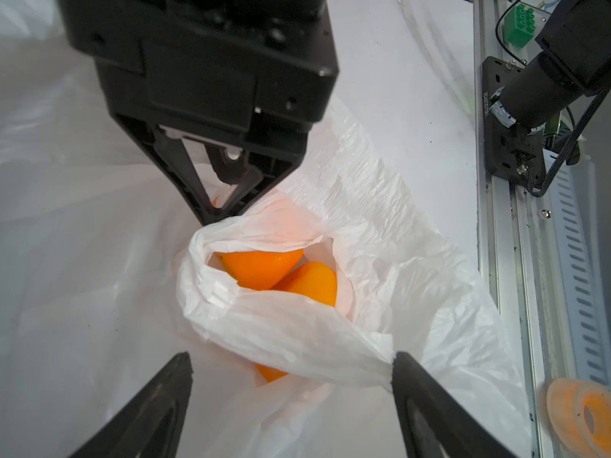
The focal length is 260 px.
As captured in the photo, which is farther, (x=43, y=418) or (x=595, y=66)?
(x=595, y=66)

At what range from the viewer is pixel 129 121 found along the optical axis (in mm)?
85

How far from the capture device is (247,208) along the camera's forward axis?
134mm

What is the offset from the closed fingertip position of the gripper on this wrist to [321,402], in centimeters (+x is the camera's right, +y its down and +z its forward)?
(1.7, 6.7, 9.2)

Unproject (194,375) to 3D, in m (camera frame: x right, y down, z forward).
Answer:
(-0.078, 0.095, 0.177)

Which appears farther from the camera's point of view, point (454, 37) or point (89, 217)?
point (454, 37)

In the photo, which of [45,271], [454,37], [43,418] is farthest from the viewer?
[454,37]

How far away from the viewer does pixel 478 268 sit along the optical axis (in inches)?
10.31

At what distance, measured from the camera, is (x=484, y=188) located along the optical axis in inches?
11.90

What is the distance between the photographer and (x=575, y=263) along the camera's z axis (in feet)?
0.944

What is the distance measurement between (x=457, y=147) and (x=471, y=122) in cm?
5.1

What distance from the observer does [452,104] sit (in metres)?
0.344

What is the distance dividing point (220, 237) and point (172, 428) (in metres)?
0.076

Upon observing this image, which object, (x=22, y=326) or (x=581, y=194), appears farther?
(x=581, y=194)

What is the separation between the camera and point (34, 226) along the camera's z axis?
0.611 ft

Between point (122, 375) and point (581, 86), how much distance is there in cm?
46.6

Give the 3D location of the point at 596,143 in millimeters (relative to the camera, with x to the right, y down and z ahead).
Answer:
(399, -110, 372)

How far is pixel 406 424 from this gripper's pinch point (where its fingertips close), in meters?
0.042

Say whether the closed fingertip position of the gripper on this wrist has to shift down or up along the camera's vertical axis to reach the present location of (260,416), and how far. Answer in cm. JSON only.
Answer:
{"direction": "down", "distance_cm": 6.9}

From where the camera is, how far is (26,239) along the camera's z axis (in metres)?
0.182

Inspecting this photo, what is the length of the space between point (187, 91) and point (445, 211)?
0.278 m

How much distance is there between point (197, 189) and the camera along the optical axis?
12.0 cm

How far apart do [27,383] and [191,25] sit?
225 millimetres

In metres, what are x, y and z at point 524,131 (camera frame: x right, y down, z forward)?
(0.270, -0.113, 0.329)

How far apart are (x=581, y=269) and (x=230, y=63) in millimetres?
389

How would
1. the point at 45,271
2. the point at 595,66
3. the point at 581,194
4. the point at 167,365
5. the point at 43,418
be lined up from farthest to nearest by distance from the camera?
the point at 581,194 → the point at 595,66 → the point at 45,271 → the point at 43,418 → the point at 167,365

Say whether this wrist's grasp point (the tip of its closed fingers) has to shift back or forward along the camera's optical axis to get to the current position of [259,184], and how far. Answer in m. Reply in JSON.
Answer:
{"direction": "forward", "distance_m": 0.020}
